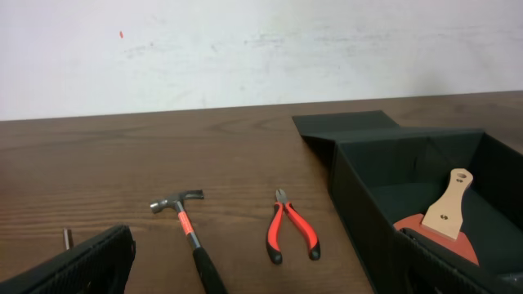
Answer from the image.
If this photo were flipped top to bottom, would the black handle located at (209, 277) appear to the right or left of the orange blade? Format: JSON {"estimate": "left"}
If this photo were printed across a two-page spread, which page would the orange blade be on, left or right? Format: JSON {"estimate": "right"}
